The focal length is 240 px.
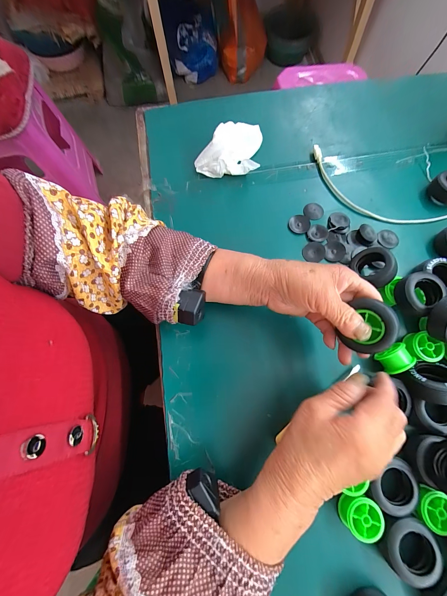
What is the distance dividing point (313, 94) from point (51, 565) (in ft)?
2.049

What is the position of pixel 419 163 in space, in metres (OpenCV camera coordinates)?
(0.300, -0.206, 0.374)

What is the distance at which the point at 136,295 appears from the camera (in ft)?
0.776

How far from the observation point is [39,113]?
801 mm

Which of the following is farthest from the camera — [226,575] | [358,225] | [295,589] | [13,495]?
[358,225]

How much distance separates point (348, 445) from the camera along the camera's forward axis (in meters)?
0.179

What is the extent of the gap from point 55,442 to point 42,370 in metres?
0.054

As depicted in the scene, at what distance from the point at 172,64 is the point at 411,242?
56.16 inches

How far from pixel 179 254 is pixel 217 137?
0.180 meters

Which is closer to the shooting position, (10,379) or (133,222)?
(10,379)

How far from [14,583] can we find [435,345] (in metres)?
0.399

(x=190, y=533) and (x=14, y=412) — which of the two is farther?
(x=190, y=533)

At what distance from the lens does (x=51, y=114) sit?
0.849 meters

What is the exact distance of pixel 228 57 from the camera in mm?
1123

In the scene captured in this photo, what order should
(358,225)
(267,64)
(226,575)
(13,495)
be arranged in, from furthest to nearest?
(267,64) → (358,225) → (226,575) → (13,495)

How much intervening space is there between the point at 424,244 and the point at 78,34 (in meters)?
1.525

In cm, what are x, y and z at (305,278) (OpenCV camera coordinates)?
(7.3, -1.7, 21.8)

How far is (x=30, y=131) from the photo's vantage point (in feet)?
2.371

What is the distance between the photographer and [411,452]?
256 millimetres

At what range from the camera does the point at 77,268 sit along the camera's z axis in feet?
0.773

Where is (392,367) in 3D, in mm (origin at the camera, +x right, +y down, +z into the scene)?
(181, 75, 261)

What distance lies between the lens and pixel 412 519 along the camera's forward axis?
229mm

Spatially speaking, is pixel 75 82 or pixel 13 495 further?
pixel 75 82
